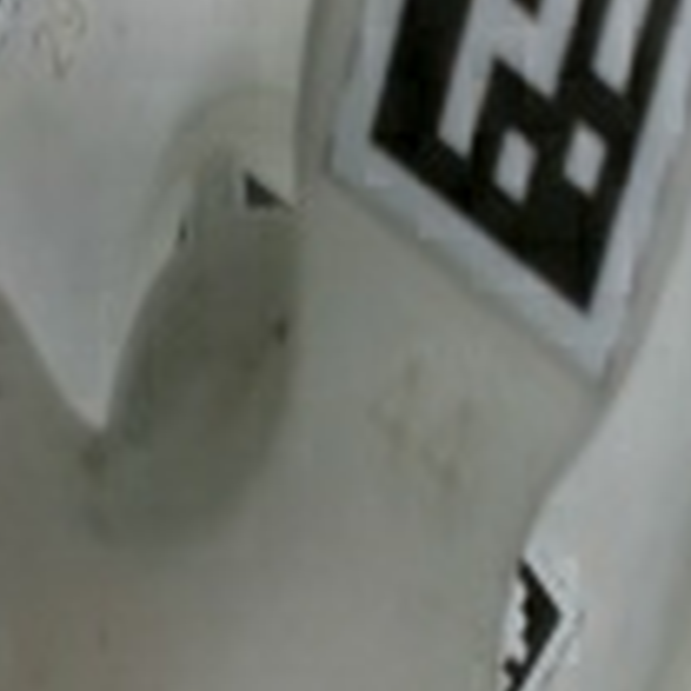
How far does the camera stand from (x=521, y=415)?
8.4cm

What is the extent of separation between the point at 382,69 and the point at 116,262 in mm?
120

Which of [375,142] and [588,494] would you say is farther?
[588,494]

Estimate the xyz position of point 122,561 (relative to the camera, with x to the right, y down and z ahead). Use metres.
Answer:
(-0.018, 0.010, 0.083)

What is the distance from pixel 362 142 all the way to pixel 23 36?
12.0 centimetres

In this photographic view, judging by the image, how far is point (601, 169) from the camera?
82mm

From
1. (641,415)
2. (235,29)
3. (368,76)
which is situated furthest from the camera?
(641,415)

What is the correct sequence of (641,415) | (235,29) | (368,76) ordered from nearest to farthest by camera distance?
(368,76) < (235,29) < (641,415)

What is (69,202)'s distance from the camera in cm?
18.8

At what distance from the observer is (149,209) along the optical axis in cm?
19.0

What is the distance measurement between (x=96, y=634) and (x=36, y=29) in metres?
0.113

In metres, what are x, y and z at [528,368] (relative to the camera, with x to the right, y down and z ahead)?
(0.014, 0.001, 0.083)

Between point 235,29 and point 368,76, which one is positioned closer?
point 368,76

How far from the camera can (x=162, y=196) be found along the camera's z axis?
189mm

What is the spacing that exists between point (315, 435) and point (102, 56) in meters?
0.114

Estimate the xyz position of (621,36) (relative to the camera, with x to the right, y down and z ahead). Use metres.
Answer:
(0.021, -0.013, 0.080)

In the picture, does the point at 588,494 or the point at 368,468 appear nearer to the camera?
the point at 368,468

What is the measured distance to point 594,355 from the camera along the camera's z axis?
8.4 centimetres

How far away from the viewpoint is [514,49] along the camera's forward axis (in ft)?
0.261

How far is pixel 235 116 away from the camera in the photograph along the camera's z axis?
189 mm

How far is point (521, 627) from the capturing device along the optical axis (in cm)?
21.2

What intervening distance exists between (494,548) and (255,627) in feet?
0.065
